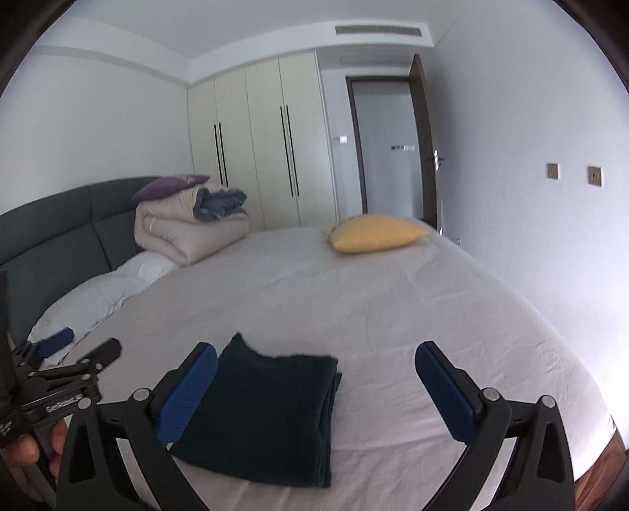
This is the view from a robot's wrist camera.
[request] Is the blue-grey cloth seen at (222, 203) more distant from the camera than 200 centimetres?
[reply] No.
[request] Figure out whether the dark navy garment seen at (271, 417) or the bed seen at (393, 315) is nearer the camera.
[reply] The dark navy garment.
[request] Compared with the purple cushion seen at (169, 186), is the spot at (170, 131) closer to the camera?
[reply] No.
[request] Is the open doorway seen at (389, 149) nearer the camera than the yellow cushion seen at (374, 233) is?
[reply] No.
